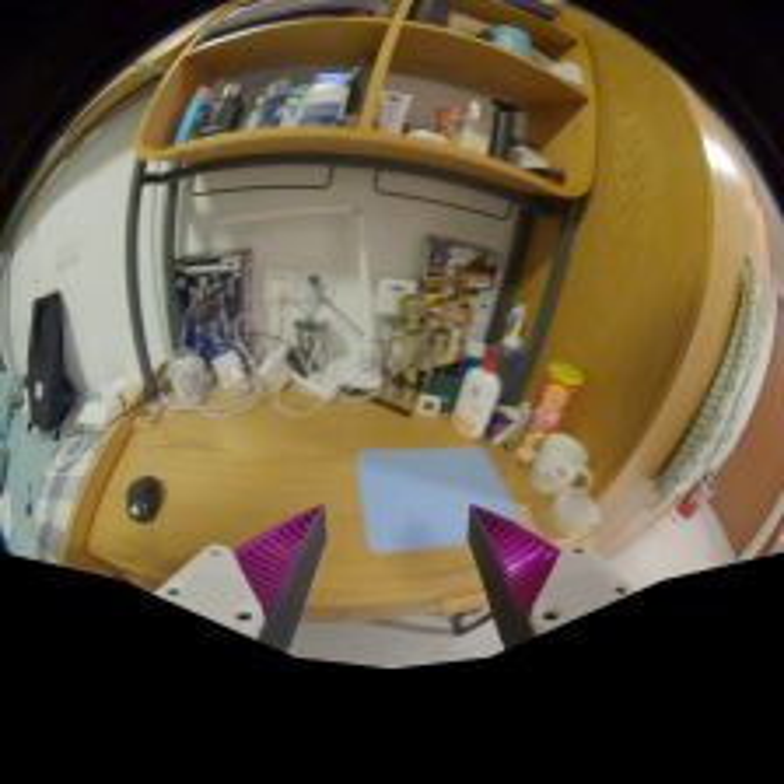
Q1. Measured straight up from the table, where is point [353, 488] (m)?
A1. 0.000 meters

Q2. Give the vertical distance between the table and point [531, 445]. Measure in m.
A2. 0.047 meters

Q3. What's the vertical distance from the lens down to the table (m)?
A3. 0.412 meters

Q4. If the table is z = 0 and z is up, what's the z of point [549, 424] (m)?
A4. 0.110 meters

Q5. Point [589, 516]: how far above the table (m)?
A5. 0.041 meters

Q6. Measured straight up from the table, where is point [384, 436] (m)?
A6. 0.000 meters

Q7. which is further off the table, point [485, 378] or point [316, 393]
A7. point [485, 378]

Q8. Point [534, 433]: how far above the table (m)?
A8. 0.075 meters

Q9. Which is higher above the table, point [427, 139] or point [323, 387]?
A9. point [427, 139]

